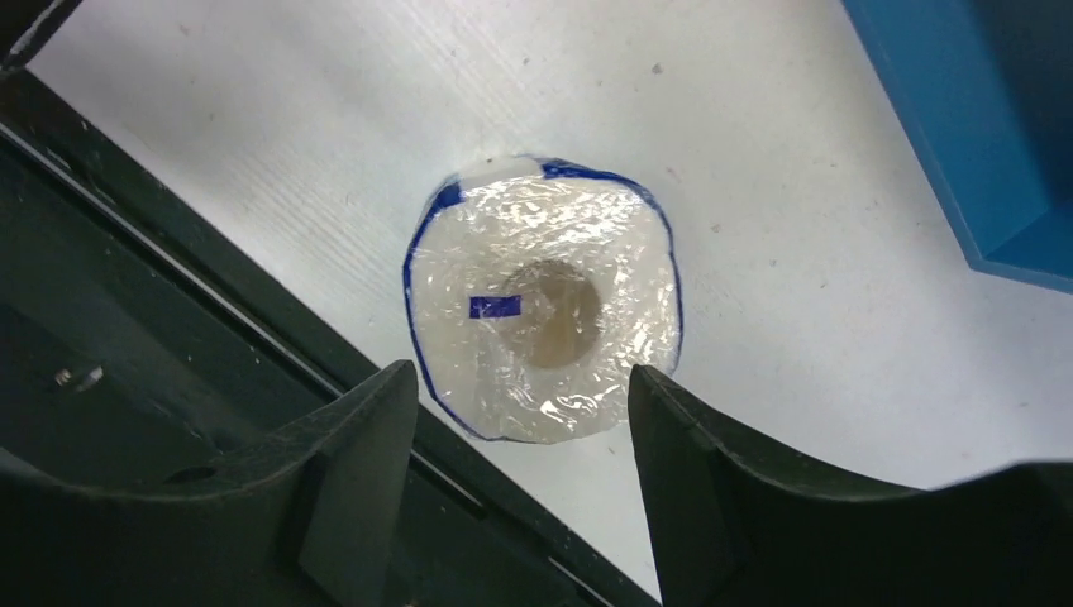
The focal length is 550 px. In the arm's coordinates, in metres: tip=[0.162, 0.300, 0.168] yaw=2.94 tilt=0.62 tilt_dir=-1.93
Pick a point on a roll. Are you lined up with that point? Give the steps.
Roll: pixel (542, 283)
Spot straight below the gripper: (508, 320)
Error right in the picture ≈ 0.013 m
Error up in the picture ≈ 0.013 m
Picture right, in the arm's axes = (cos(yaw), sin(yaw)) = (cos(2.94), sin(2.94)) = (-0.980, 0.200)
Picture up, in the arm's axes = (-sin(yaw), cos(yaw)) = (-0.200, -0.980)
Move = error right × picture right + error up × picture up = 0.013 × (-0.980, 0.200) + 0.013 × (-0.200, -0.980) = (-0.015, -0.010) m
Goal = tip + move = (0.162, 0.300) + (-0.015, -0.010) = (0.147, 0.290) m
Distance to move = √((-0.015)² + (-0.010)²) = 0.018 m
Lined up (within 0.02 m)? 0.018 < 0.02, so yes
